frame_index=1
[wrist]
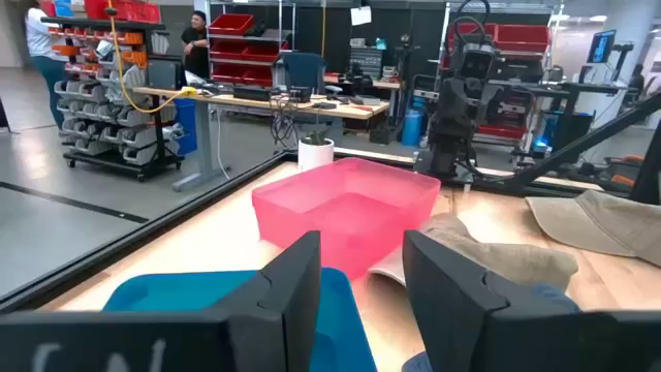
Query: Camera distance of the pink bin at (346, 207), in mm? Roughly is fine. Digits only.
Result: 587
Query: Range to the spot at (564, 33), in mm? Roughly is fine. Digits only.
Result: 3981
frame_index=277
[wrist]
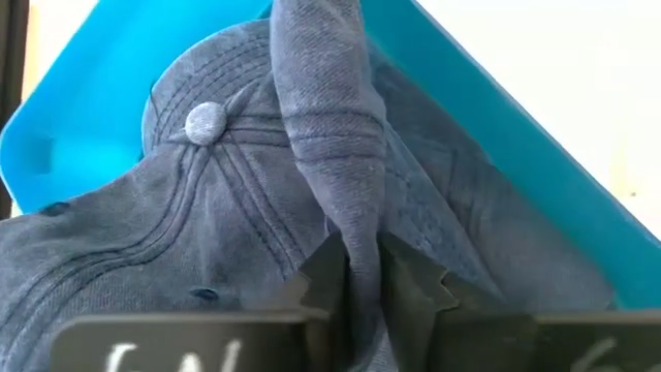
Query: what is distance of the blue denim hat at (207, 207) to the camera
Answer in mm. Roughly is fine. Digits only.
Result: 122
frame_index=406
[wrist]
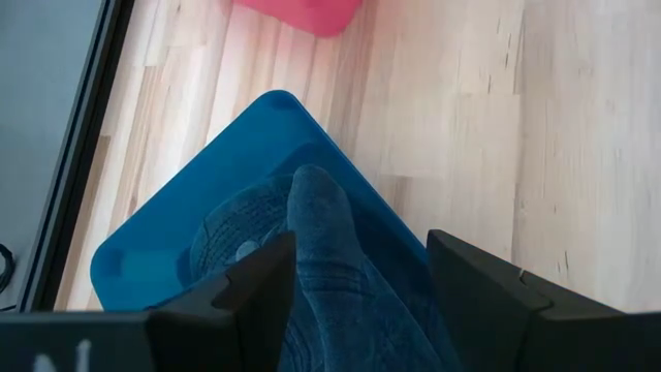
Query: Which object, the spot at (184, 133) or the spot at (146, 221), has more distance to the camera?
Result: spot at (184, 133)
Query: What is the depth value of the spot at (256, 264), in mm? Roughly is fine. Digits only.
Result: 80
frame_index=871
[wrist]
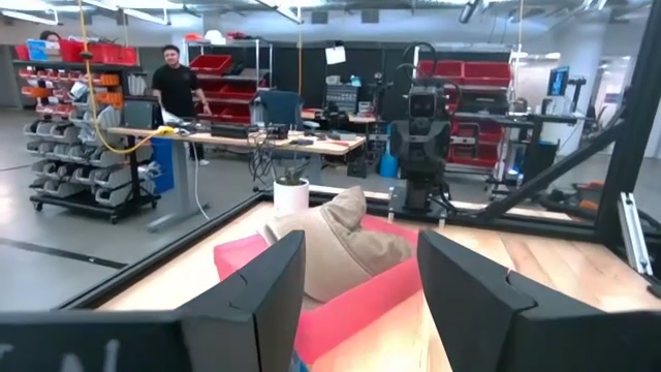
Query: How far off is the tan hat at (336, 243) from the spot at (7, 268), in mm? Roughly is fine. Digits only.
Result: 2743
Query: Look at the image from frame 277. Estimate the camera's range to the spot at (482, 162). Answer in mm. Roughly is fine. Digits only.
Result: 137
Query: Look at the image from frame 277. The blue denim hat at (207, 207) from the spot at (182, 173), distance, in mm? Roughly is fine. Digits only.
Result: 18
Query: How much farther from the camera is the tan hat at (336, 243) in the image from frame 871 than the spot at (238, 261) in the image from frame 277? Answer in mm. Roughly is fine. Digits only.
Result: 298
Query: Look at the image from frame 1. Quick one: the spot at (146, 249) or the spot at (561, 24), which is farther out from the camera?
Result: spot at (561, 24)
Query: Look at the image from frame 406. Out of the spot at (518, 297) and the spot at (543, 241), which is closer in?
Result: spot at (518, 297)
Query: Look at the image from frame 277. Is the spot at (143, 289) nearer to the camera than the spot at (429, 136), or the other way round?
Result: spot at (143, 289)
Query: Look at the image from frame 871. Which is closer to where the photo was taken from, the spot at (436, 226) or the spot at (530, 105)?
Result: spot at (436, 226)
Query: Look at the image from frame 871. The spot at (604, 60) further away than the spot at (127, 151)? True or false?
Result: True.
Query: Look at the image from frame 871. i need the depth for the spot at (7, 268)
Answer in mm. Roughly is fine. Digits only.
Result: 2130
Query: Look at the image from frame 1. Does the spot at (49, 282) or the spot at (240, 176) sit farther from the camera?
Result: spot at (240, 176)
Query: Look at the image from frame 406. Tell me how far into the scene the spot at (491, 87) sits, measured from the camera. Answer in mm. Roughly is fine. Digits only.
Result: 240
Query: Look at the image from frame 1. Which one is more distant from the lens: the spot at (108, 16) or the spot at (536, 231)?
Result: spot at (108, 16)
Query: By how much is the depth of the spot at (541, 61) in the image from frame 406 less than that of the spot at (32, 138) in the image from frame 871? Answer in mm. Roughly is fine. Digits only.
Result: 2766
